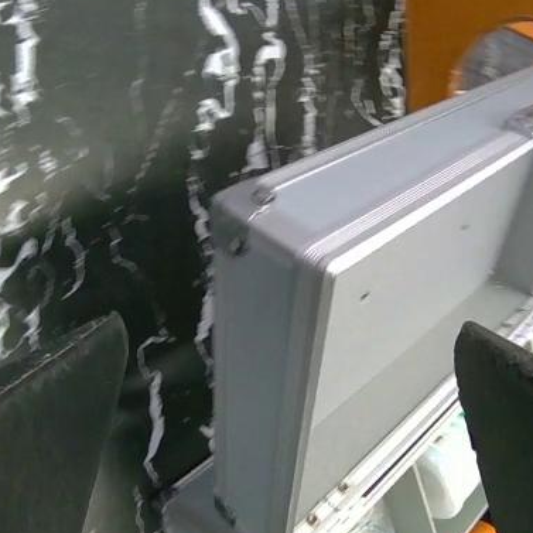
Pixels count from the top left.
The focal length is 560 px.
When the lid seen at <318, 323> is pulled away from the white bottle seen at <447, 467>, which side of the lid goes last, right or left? right
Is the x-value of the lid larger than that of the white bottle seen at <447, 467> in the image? no
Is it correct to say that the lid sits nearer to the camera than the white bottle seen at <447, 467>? yes
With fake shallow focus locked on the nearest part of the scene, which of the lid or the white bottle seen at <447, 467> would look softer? the white bottle
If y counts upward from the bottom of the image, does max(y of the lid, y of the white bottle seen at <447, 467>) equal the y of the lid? yes
